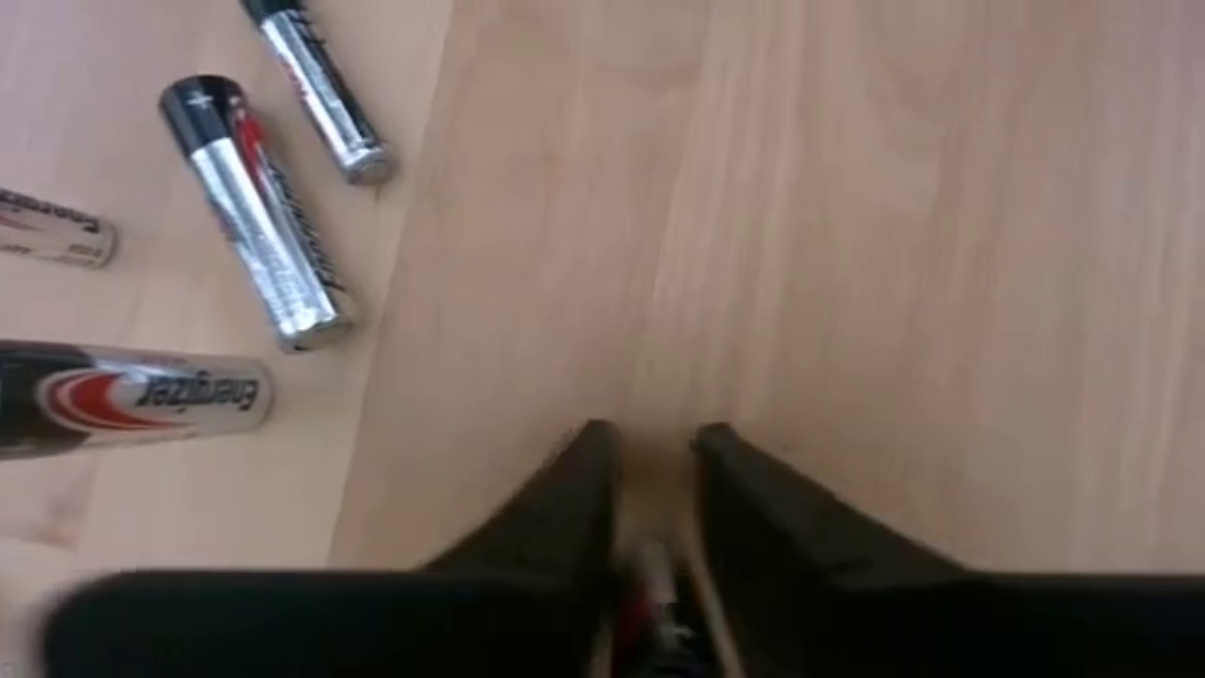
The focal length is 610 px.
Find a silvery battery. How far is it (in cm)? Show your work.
Position in the image: (202, 104)
Endpoints: (190, 77), (327, 343)
Size in the image = √((327 − 190)² + (343 − 77)²) = 299 px
Actual size ≈ 4.4 cm
Distance from the camera = focal length × actual size / size in the image = 610 × 4.4 / 299 = 9.0 cm
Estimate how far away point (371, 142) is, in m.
0.097
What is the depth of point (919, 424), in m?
0.095
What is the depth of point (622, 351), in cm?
9.7
